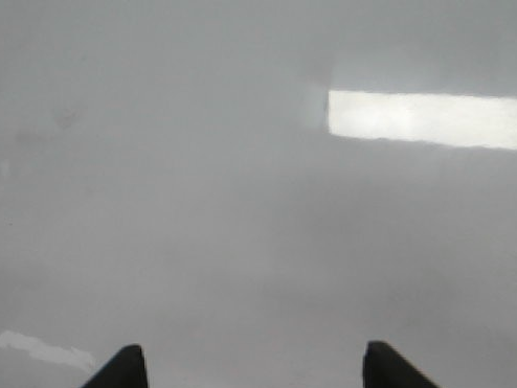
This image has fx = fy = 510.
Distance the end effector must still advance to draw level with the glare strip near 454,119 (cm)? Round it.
17 cm.

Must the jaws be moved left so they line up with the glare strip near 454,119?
No.

